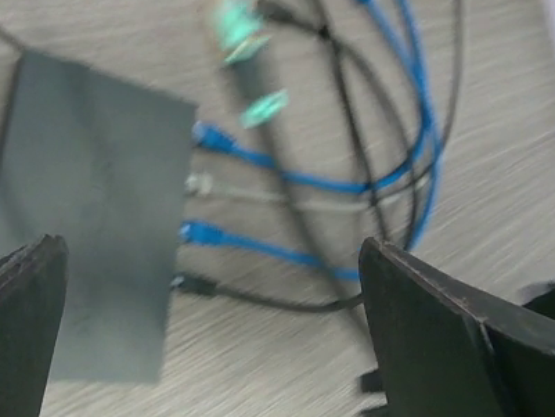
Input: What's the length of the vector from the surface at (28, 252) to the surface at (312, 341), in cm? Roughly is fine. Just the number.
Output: 28
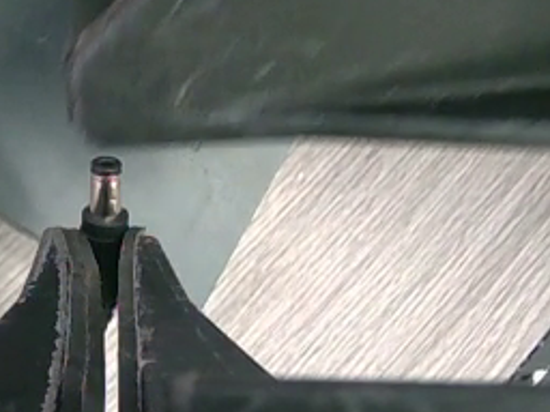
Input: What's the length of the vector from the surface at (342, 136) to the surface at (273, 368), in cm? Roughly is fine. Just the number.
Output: 18
